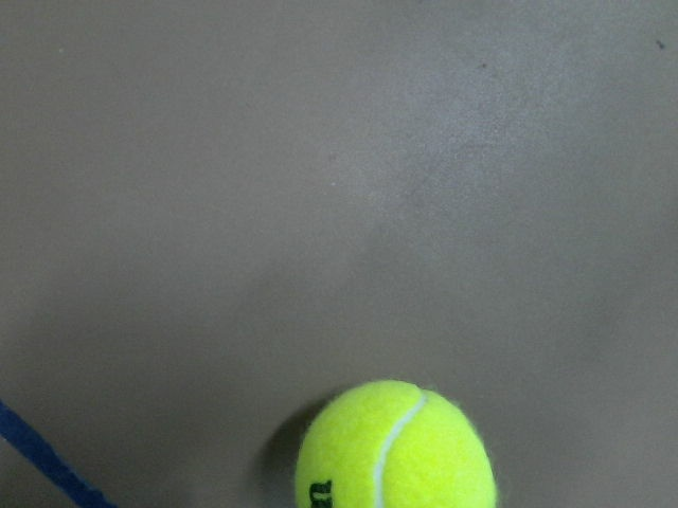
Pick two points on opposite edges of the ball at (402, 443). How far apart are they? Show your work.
Physical span ≈ 5.7 cm
Edges: (302, 443), (482, 443)
Apparent span = 482 - 302 = 180 px
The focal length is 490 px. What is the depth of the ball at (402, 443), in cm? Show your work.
Distance = focal length * physical span / apparent span = 490 * 5.7 / 180 = 15.5 cm
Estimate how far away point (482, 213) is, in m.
0.20
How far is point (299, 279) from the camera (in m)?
0.20
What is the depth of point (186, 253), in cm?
19.0
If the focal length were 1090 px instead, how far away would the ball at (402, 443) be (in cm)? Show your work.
Distance = focal length * physical span / apparent span = 1090 * 5.7 / 180 = 34.5 cm
